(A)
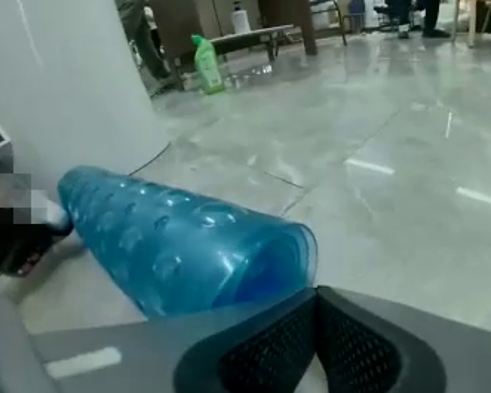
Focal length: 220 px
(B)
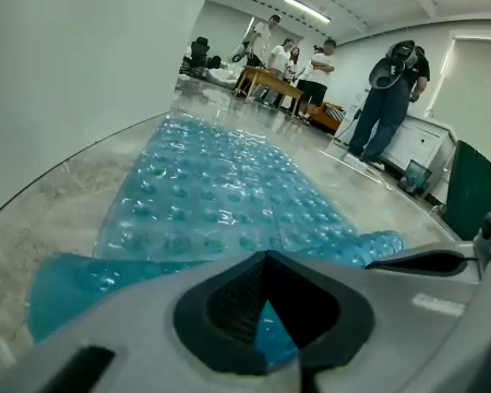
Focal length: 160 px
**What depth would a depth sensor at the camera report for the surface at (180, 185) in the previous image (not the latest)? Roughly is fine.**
32 cm

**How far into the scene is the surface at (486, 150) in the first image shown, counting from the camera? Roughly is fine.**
15 cm

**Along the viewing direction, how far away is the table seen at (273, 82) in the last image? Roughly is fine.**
179 cm

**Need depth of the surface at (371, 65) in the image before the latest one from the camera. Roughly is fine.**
62 cm

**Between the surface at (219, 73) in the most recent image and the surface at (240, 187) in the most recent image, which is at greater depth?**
the surface at (219, 73) in the most recent image

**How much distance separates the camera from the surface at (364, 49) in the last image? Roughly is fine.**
242 cm

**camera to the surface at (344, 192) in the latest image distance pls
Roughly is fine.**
47 cm

